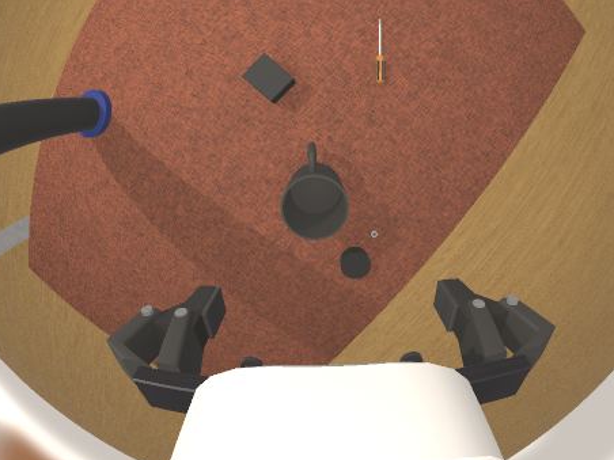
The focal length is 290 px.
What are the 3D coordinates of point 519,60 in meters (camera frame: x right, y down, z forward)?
(0.367, -0.309, 0.341)

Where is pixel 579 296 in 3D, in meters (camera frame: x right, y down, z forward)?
(1.943, 0.472, 1.332)

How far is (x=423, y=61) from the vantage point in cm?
36.5

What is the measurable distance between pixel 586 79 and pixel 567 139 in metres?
0.407

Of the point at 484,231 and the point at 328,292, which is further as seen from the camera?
the point at 484,231

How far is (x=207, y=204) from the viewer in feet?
1.525

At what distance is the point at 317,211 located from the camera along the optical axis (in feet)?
1.503

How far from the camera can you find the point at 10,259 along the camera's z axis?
1408mm

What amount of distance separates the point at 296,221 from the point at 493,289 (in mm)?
1430

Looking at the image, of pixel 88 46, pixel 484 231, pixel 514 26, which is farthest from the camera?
pixel 484 231

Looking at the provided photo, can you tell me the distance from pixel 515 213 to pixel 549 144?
415 millimetres

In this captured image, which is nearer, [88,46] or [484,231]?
[88,46]

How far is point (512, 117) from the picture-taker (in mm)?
382

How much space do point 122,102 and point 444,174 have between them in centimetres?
57.5

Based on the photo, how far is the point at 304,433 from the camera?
0.035 metres

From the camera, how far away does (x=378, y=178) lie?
439mm

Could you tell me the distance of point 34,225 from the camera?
19.57 inches
